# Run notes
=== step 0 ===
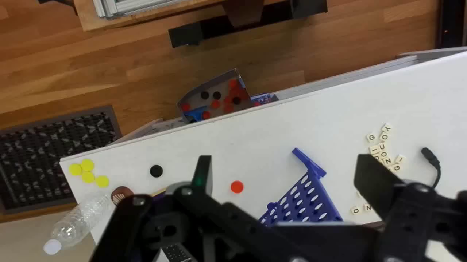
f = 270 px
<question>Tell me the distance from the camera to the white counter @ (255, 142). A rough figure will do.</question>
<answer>roughly 644 millimetres</answer>
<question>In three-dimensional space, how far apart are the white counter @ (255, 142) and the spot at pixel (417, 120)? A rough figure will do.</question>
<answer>roughly 368 millimetres</answer>
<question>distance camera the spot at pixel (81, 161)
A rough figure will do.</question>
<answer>roughly 695 millimetres</answer>
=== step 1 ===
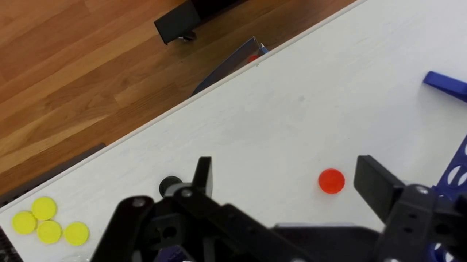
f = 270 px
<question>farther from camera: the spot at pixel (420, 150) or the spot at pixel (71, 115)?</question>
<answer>the spot at pixel (71, 115)</answer>
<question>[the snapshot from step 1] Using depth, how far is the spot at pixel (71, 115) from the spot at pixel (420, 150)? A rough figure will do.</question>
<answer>roughly 1115 millimetres</answer>
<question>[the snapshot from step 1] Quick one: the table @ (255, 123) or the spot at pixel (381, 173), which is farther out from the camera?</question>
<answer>the table @ (255, 123)</answer>
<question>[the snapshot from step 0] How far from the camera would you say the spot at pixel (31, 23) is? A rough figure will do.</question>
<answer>roughly 1254 millimetres</answer>
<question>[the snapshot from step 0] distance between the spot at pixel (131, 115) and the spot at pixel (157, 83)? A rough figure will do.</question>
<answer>roughly 213 millimetres</answer>
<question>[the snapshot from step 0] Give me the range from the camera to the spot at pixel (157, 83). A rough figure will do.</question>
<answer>roughly 1270 millimetres</answer>
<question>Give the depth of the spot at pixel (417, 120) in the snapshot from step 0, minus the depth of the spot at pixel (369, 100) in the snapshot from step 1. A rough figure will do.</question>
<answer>278 millimetres</answer>
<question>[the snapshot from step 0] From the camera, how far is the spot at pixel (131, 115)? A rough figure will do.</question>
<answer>roughly 1327 millimetres</answer>
